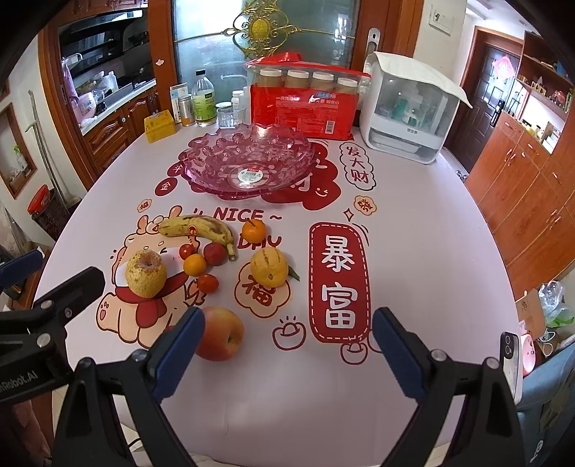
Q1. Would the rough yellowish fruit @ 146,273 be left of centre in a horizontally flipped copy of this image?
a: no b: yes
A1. a

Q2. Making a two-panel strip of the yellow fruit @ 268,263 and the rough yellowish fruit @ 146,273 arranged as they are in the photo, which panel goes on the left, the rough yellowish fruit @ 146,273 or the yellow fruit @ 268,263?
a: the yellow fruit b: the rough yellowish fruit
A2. b

